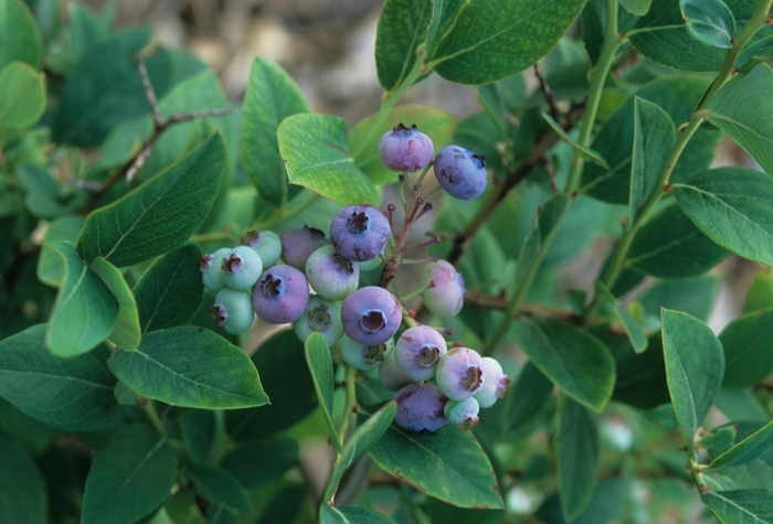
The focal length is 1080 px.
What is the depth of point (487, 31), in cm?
27.3
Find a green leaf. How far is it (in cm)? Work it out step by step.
Pixel: (190, 370)
Edges: (110, 356), (260, 383)
Span in pixels = sqrt((260 - 110)^2 + (383 - 356)^2) = 152 px
Actual span: about 3.6 cm
Distance = focal length * actual span / span in pixels = 1080 * 3.6 / 152 = 25.6 cm
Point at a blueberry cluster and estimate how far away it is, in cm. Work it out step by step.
Pixel: (369, 311)
Edges: (250, 232), (504, 391)
Span in pixels = sqrt((504 - 250)^2 + (391 - 232)^2) = 300 px
Actual span: about 7.2 cm
Distance = focal length * actual span / span in pixels = 1080 * 7.2 / 300 = 25.9 cm
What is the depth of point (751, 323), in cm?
33.6
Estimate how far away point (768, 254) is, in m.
0.269
